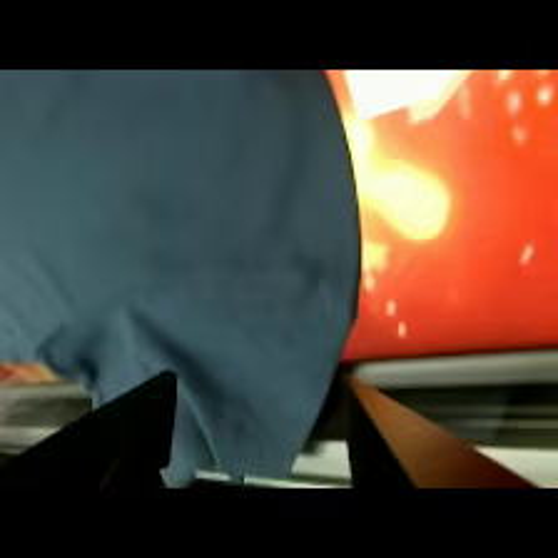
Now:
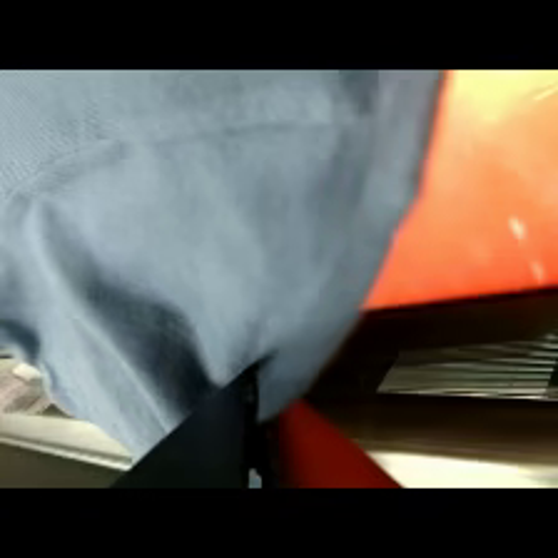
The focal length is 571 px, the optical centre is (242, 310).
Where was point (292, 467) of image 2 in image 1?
on the gripper
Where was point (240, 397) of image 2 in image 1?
on the gripper
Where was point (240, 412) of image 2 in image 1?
on the gripper
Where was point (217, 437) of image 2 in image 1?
on the gripper
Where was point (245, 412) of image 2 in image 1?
on the gripper
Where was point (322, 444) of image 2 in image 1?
on the gripper
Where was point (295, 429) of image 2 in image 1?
on the gripper
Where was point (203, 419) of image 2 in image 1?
on the gripper
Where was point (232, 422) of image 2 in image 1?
on the gripper
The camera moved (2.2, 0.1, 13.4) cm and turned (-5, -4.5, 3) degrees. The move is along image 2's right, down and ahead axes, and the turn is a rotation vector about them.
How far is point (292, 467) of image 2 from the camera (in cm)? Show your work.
Same point in image 1: it moves with the camera, so can't triangulate
Depth ≈ 10.8 cm
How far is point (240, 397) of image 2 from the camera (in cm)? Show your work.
Same point in image 1: it moves with the camera, so can't triangulate
Depth ≈ 14.4 cm
